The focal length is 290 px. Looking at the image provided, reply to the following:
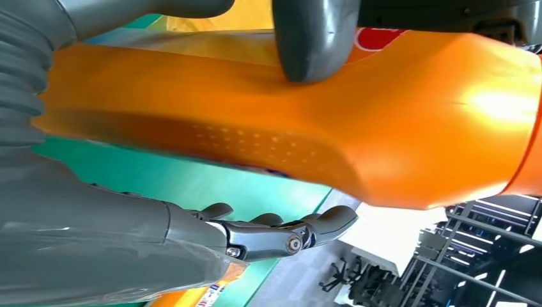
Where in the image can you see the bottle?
(319, 128)

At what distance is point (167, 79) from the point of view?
124 mm

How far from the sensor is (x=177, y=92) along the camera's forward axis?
12.2cm

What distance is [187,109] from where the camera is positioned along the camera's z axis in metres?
0.120
